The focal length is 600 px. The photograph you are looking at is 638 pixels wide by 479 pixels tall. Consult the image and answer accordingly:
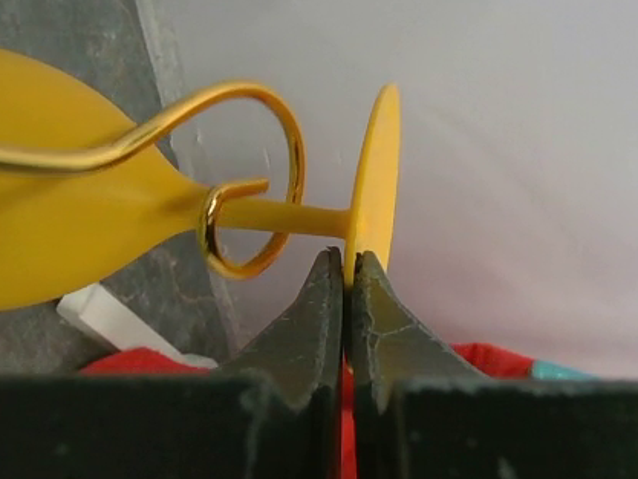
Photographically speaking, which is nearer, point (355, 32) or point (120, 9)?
point (355, 32)

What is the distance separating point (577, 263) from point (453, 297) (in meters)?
0.11

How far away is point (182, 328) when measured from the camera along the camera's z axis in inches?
22.76

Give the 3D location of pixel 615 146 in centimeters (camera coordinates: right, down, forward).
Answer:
(21.2, -6.6, 40.9)

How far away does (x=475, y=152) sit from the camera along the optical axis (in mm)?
451

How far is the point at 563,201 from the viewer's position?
44.1 cm

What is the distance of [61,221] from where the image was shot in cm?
15.3

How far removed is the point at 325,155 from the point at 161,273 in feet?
0.60

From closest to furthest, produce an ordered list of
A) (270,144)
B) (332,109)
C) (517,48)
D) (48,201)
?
(48,201), (517,48), (332,109), (270,144)

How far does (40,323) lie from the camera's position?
0.44 m

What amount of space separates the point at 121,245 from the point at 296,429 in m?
0.13

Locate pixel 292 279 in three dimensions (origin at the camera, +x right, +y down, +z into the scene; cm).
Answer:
(-2.4, 3.7, 57.9)

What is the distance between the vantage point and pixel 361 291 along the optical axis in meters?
0.11

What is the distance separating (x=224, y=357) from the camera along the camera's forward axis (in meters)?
0.64

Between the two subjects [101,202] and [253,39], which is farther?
[253,39]

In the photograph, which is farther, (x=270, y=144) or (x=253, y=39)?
(x=270, y=144)

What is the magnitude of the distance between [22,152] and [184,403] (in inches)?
4.98

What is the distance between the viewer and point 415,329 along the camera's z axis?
94 mm

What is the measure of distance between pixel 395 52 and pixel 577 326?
0.875ft

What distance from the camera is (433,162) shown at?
469mm

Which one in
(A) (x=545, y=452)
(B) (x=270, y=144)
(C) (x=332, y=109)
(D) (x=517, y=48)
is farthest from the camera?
(B) (x=270, y=144)

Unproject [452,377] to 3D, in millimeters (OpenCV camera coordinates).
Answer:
(17, 17, 74)
